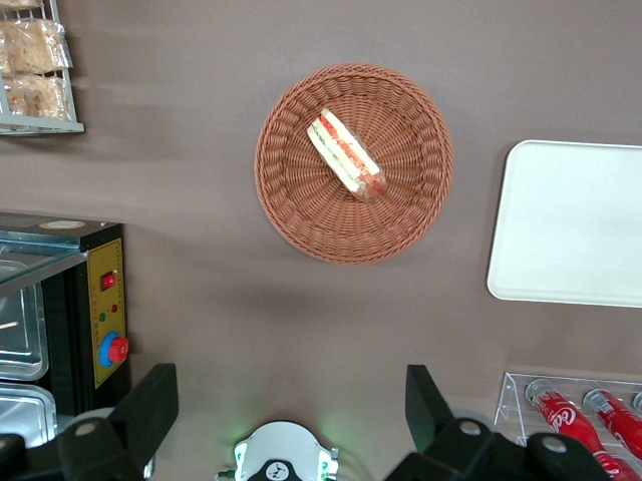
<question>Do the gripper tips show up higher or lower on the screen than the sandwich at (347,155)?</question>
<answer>The gripper tips are lower in the picture.</answer>
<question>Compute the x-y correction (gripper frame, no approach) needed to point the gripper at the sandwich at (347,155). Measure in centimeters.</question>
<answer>It's 4.7 centimeters to the right and 11.2 centimeters up.</answer>
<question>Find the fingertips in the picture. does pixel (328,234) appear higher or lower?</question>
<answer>Pixel (328,234) is higher in the picture.</answer>
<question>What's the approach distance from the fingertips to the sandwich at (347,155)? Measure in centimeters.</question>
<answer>Estimated 38.6 centimeters.</answer>
